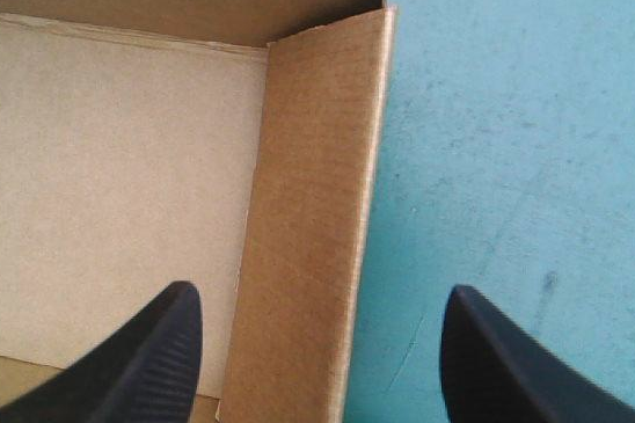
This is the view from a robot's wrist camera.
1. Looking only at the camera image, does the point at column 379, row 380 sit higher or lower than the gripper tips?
Lower
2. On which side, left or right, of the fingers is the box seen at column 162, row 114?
Left
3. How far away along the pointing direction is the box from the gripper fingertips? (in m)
About 0.173 m
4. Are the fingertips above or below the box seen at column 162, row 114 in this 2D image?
Below
